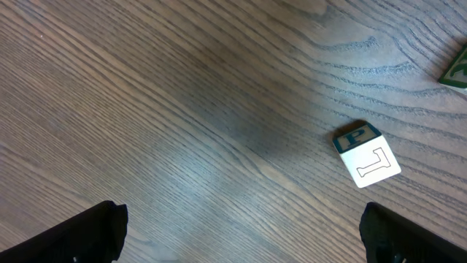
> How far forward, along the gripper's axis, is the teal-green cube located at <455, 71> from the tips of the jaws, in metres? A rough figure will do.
0.08 meters from the fingertips.
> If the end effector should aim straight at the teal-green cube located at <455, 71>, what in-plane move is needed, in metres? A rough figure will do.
Needs 0.14 meters right and 0.04 meters up to point at the teal-green cube located at <455, 71>.
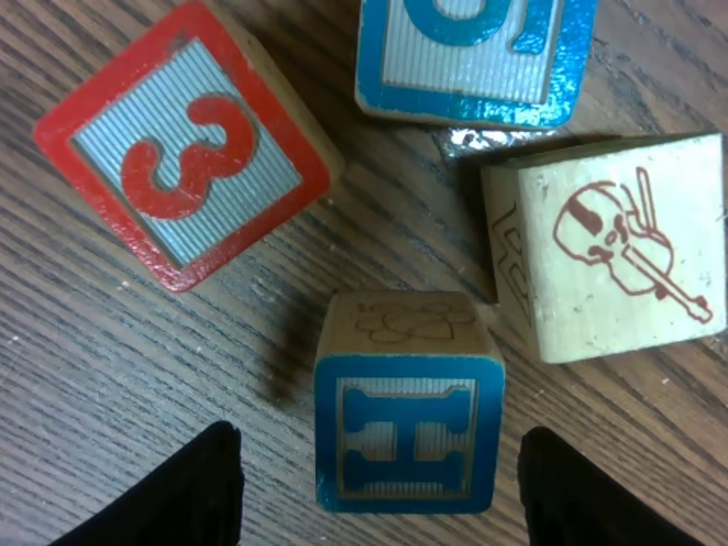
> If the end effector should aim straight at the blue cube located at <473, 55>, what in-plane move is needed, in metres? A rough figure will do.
Needs 0.01 meters right and 0.07 meters up to point at the blue cube located at <473, 55>.
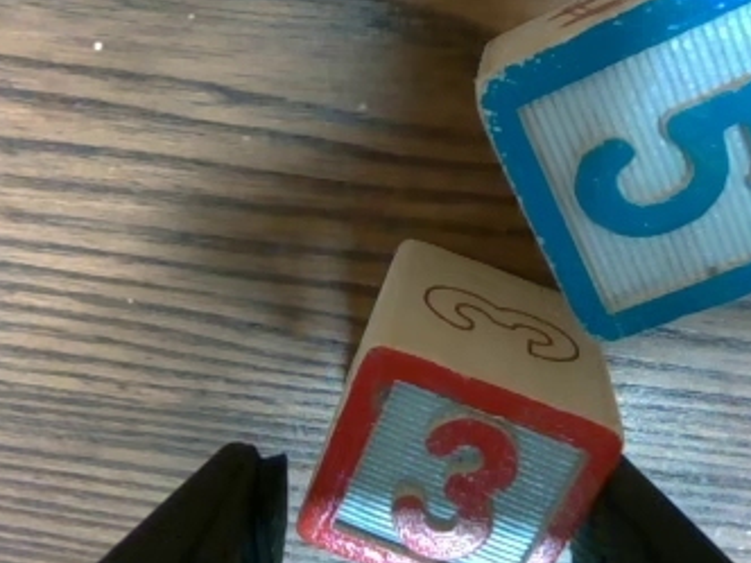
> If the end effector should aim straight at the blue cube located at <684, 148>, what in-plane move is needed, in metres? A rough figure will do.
Needs 0.03 meters right and 0.05 meters up to point at the blue cube located at <684, 148>.
